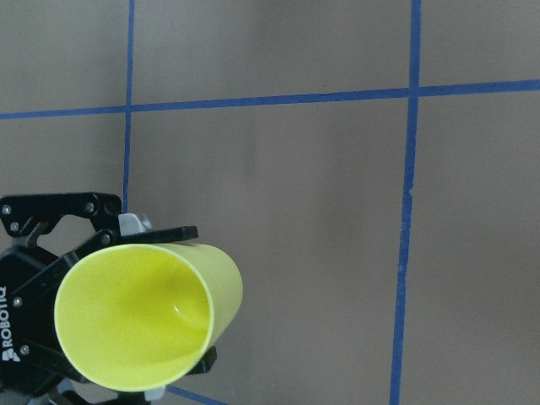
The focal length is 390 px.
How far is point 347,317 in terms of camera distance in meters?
0.431

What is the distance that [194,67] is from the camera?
20.12 inches

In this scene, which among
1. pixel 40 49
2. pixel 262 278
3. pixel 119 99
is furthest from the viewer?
pixel 40 49

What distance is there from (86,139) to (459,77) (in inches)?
20.33

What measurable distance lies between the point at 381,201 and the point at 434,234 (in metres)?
0.061

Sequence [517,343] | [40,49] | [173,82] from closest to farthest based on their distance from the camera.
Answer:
[517,343] < [173,82] < [40,49]

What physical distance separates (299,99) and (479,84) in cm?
18.5

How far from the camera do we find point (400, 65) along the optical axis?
0.405 m

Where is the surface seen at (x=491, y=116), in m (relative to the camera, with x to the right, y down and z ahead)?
(0.211, -0.080, 0.370)

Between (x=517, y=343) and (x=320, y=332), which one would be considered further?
(x=320, y=332)

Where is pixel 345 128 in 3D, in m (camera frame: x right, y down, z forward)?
(0.083, -0.080, 0.429)

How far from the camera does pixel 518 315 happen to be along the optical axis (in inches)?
14.31

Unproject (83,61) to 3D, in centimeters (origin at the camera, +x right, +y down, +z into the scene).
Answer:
(-28.6, -21.5, 59.6)

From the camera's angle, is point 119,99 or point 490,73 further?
point 119,99

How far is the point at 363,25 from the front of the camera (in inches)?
16.52

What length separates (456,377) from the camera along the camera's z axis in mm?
386

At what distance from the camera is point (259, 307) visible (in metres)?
0.477

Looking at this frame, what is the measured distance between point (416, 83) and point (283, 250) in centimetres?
23.1

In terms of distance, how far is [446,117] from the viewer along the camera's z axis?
1.267 ft

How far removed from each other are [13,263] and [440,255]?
0.359m

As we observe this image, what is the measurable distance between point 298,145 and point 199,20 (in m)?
0.219

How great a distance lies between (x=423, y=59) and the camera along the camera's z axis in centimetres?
39.5

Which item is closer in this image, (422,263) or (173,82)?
(422,263)
